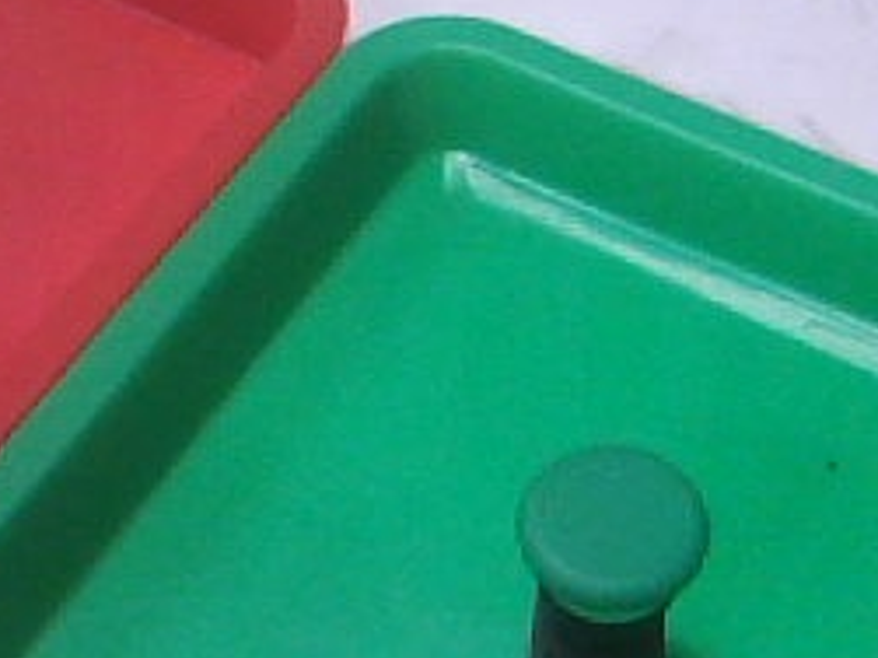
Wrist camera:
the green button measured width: 37 millimeters.
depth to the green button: 337 millimeters.
